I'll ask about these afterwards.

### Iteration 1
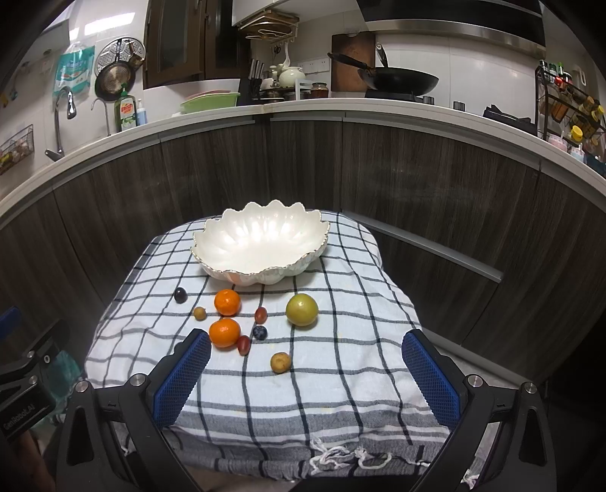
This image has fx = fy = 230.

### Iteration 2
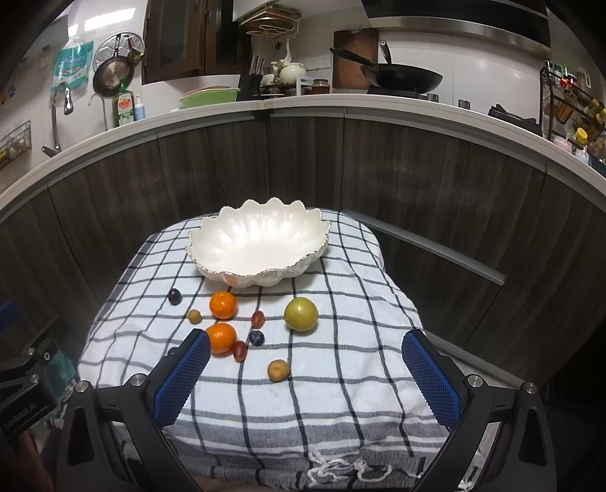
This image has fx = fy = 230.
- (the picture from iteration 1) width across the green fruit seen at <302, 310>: 5 cm
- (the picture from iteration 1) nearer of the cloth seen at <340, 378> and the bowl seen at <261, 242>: the cloth
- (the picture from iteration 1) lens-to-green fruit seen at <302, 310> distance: 32 cm
